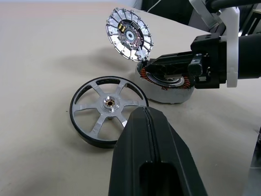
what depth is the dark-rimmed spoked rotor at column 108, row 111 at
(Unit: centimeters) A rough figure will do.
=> I'd estimate 17 cm.
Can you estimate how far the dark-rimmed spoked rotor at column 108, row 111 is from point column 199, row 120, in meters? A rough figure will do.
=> ~0.13 m
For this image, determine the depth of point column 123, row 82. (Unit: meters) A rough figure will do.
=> That's 0.19 m.
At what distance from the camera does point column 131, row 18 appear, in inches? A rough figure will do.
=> About 10 in from the camera.
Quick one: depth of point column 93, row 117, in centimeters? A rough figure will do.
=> Roughly 18 cm.
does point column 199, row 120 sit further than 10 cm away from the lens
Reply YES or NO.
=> YES
